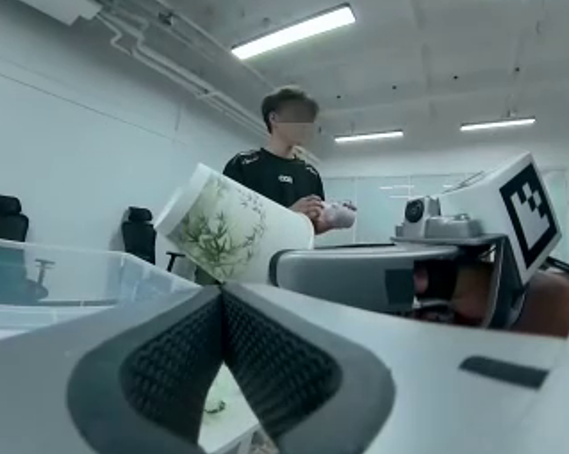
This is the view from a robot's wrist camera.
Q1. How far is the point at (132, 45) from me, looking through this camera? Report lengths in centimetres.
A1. Around 215.8 cm.

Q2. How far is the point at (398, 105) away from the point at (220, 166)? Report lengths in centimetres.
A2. Roughly 355.5 cm in a straight line.

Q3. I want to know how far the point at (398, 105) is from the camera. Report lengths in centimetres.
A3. About 475.0 cm from the camera.

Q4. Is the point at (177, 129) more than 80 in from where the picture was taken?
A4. yes

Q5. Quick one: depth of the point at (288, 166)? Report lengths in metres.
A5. 1.118 m from the camera.

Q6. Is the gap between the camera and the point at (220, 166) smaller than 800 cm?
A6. yes

